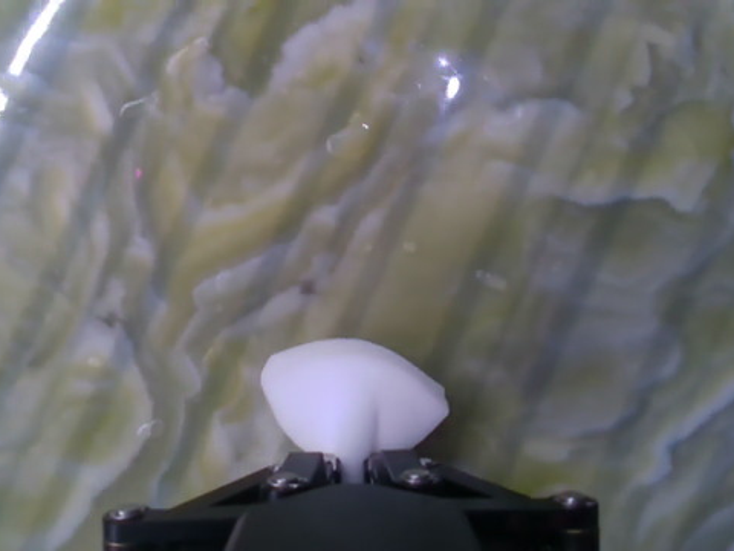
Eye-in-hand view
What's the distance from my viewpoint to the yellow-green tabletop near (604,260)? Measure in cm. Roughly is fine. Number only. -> 28
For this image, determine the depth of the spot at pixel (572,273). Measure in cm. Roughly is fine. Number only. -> 28
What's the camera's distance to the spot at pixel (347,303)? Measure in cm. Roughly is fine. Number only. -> 28
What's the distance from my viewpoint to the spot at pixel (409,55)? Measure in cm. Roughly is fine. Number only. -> 29
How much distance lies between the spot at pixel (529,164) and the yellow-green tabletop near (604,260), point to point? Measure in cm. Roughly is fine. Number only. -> 5
